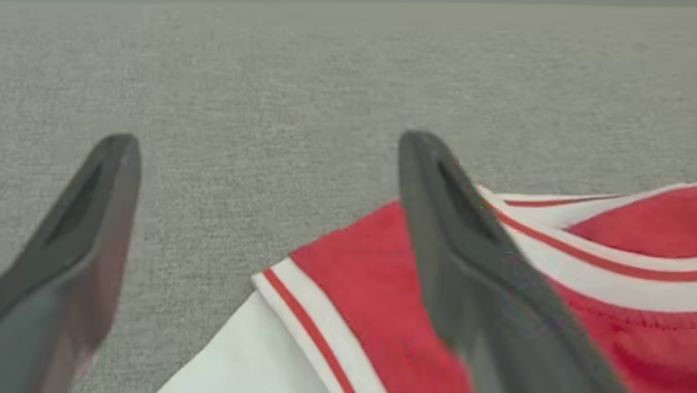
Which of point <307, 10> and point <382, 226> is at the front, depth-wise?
point <382, 226>
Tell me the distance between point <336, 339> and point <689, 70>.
28.1 centimetres
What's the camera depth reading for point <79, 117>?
28.3 centimetres
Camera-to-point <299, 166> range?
28.3 centimetres
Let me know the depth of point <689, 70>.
39.3 centimetres
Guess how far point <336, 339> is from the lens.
22.5 centimetres
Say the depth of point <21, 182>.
25.2 centimetres
